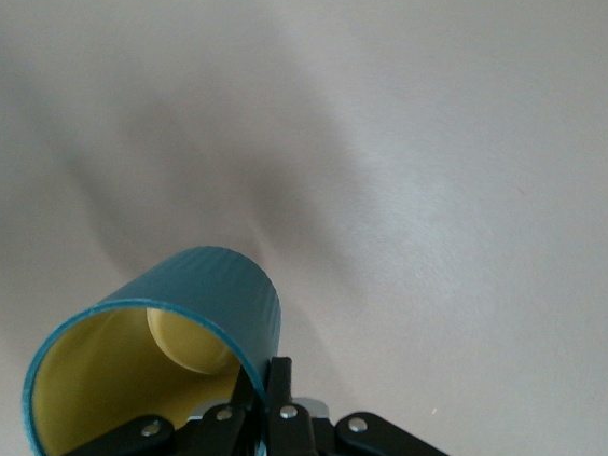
The spot at pixel (192, 326) vs the spot at pixel (149, 303), which is nearer the lens? -> The spot at pixel (149, 303) is closer.
What's the as-the-crow-flies distance from the point at pixel (246, 329) to the spot at pixel (360, 24)? -> Around 18.3 cm, point to point.
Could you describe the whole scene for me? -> A black gripper with visible screws holds a cup by its rim at the bottom left of the view. The cup is blue on the outside with a ribbed band near its base, and yellow on the inside. Behind it is a plain, pale grey surface with soft shadows and a faint glare.
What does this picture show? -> It shows a black gripper holding a blue cup with a yellow interior against a plain, light grey surface.
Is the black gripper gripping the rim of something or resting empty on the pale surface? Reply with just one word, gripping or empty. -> Gripping
If I'm looking through this camera, how far away is the spot at pixel (360, 24)? -> 23.5 cm or so.
Along the viewing direction, how far away is the spot at pixel (58, 178)? -> The camera is 26.3 cm from the spot at pixel (58, 178).
